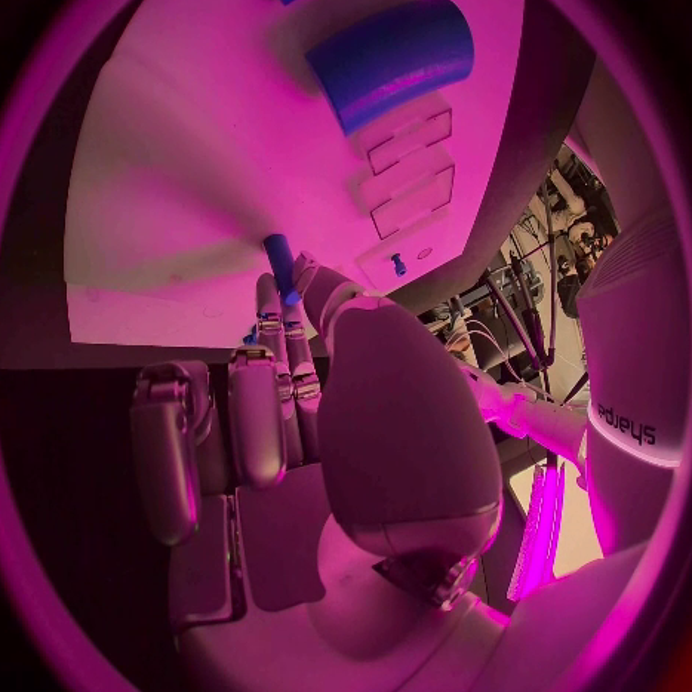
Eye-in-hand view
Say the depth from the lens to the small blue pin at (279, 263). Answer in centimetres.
12.3 centimetres
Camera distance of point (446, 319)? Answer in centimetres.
151.9 centimetres
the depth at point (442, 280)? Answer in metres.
0.417 metres
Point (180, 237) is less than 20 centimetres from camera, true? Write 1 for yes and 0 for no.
1
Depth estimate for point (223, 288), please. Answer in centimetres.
15.2 centimetres
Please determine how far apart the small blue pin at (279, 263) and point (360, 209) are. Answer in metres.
0.073 metres
